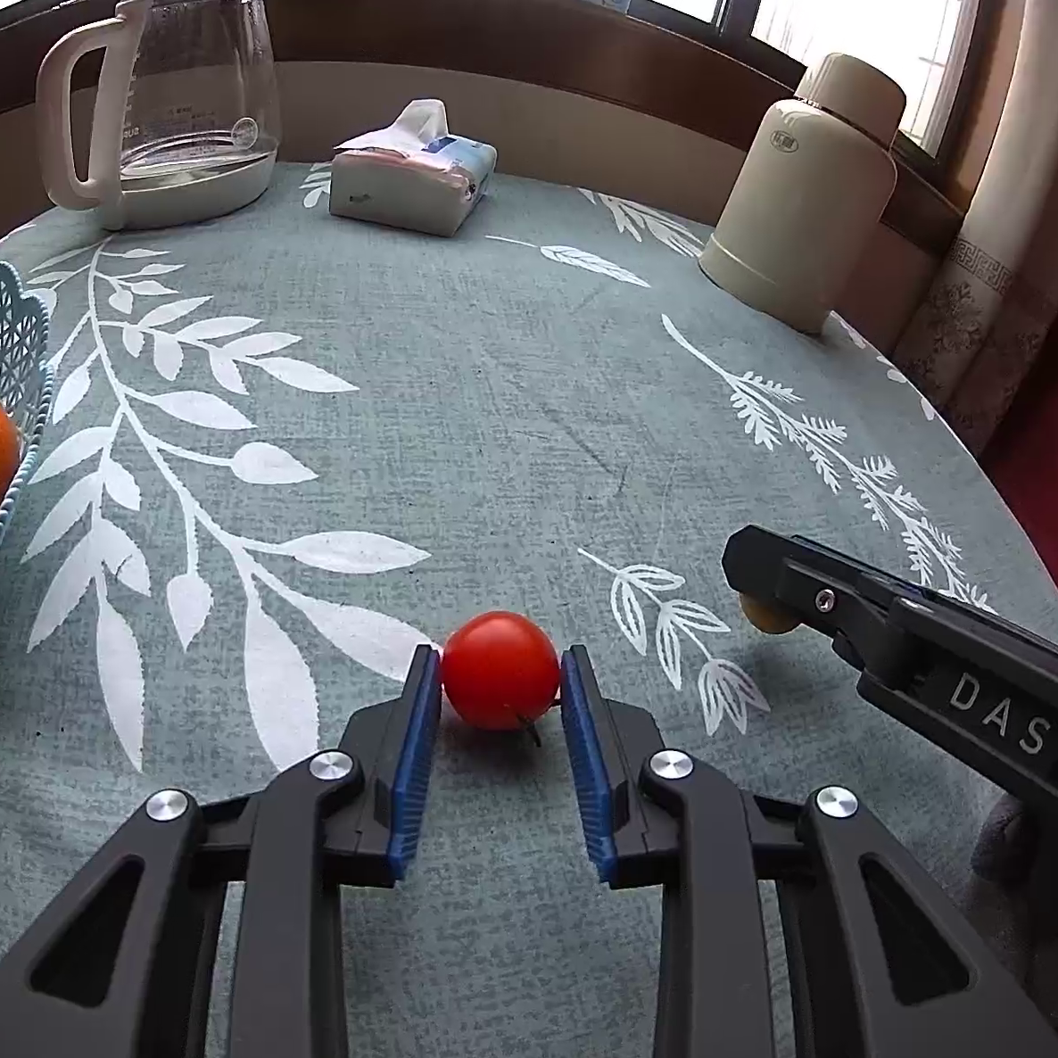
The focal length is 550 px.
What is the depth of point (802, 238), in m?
0.337
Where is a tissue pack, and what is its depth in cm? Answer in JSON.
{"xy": [415, 177], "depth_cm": 29.6}
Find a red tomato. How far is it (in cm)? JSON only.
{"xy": [500, 664], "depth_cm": 11.5}
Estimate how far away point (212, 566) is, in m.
0.139
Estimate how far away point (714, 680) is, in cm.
15.3
